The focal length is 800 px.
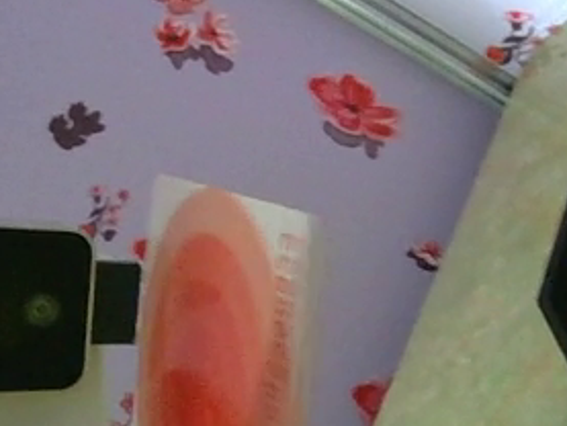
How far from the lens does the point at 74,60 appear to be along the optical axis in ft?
2.810

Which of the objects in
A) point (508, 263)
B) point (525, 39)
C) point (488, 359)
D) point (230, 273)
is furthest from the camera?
point (525, 39)

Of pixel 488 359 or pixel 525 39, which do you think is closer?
pixel 488 359

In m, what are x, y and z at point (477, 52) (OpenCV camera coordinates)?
(0.232, -0.191, 0.949)

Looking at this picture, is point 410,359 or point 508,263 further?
point 410,359

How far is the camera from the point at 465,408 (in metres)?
0.584

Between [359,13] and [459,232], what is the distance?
301 mm

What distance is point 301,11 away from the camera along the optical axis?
941 millimetres

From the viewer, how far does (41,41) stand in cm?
85.3

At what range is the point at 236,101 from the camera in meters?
0.892

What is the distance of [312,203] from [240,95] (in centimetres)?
14.5

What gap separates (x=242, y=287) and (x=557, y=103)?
0.700 m

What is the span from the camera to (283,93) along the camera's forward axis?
90.8 cm

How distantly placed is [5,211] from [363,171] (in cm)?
38.7

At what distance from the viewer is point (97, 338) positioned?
0.205 metres

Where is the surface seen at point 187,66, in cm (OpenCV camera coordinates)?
(-10.6, -16.2, 88.9)

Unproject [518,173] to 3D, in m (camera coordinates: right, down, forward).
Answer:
(0.218, -0.037, 0.735)

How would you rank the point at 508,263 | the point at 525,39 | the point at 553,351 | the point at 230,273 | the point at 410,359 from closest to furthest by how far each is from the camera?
the point at 230,273, the point at 553,351, the point at 508,263, the point at 410,359, the point at 525,39

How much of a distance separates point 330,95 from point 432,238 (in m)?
0.202

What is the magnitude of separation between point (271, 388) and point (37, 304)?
12.3cm

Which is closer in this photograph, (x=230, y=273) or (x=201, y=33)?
(x=230, y=273)

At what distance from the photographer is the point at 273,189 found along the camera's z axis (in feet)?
2.874

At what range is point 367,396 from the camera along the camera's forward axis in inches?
33.10
